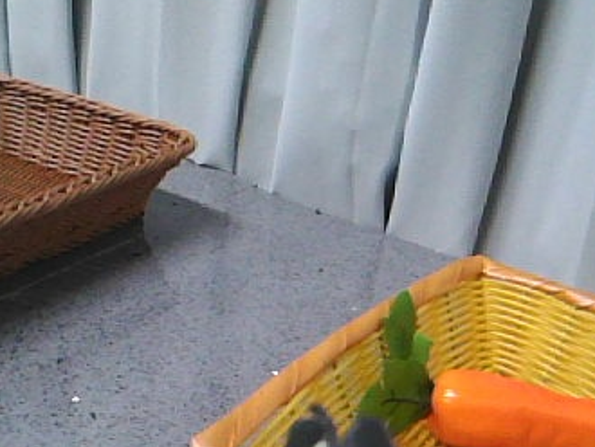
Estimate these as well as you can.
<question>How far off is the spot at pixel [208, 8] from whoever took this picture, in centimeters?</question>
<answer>78.4</answer>
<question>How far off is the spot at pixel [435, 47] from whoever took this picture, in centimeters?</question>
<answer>67.8</answer>
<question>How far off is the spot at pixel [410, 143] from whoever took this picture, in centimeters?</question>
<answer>71.4</answer>
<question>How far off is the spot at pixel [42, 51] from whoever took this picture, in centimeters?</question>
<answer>88.5</answer>
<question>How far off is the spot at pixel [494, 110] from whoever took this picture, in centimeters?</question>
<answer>68.8</answer>
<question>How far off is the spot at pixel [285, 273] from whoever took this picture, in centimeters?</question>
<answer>65.5</answer>
